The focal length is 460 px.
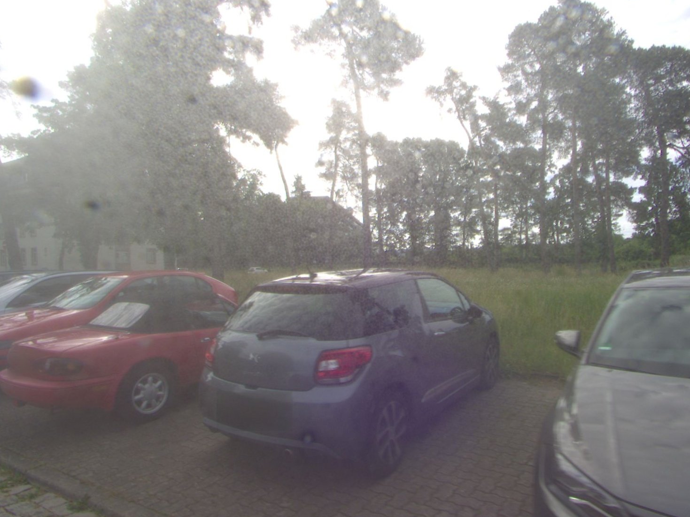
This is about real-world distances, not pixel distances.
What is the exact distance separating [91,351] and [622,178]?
48.1 m

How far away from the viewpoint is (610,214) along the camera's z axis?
3886 cm

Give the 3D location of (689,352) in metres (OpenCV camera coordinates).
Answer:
(2.52, 0.66, 3.20)

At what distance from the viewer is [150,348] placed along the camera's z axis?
476cm

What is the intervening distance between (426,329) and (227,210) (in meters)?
14.4

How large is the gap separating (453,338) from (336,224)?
183ft

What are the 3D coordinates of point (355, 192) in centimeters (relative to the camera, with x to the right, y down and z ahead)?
(148, -843, 6117)

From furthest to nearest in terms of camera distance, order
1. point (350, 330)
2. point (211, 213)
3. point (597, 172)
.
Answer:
point (597, 172), point (211, 213), point (350, 330)

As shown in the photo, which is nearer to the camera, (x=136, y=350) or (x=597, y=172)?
(x=136, y=350)

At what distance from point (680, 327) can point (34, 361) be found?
18.1 feet

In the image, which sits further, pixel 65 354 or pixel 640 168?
pixel 640 168

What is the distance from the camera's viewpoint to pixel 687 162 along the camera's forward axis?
38169mm

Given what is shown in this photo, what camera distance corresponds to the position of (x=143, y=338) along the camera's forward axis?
187 inches

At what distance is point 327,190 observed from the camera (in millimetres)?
62584

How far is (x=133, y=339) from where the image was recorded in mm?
4700

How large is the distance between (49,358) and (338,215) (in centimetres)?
5515

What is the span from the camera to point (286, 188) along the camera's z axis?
148 feet

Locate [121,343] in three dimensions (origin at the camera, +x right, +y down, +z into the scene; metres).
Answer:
(-2.15, 0.79, 4.61)

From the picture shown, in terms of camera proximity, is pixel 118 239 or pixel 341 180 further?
pixel 341 180

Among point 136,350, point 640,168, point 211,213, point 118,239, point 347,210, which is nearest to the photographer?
point 136,350

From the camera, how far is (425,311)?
4057 mm

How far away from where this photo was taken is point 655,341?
322 centimetres

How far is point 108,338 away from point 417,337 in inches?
120
